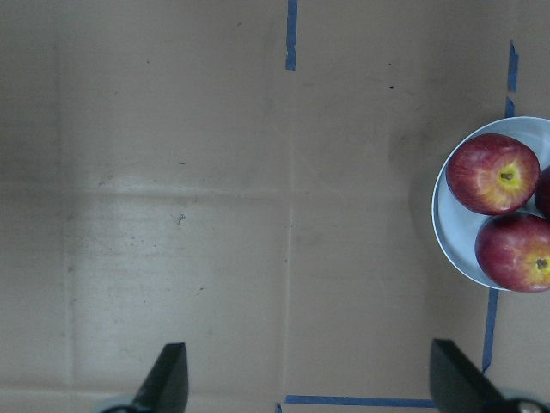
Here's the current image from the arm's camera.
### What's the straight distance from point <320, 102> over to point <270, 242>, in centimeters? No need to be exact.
That's roughly 16 centimeters.

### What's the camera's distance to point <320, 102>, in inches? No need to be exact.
The camera is 17 inches from point <320, 102>.

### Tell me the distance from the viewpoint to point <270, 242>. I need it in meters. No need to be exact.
It's about 0.44 meters away.

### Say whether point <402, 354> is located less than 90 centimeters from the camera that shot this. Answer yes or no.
Yes

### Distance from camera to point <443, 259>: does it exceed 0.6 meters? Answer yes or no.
No

